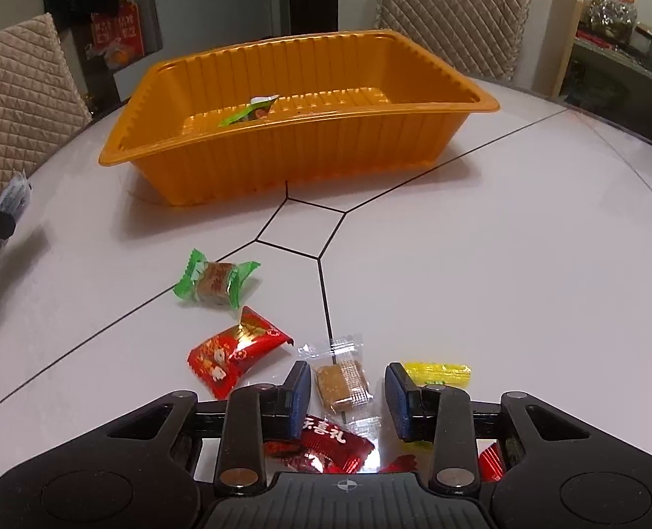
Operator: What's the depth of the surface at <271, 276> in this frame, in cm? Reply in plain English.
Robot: About 20.6 cm from the camera.
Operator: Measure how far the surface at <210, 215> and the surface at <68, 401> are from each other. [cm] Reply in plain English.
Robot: 15.2 cm or so.
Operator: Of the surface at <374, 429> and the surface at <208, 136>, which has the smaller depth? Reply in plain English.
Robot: The closer one is the surface at <374, 429>.
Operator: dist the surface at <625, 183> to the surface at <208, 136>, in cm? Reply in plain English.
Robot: They're about 37.2 cm apart.
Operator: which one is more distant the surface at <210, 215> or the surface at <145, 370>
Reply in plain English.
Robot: The more distant is the surface at <210, 215>.
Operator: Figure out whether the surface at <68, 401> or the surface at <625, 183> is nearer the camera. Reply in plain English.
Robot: I'd say the surface at <68, 401>.
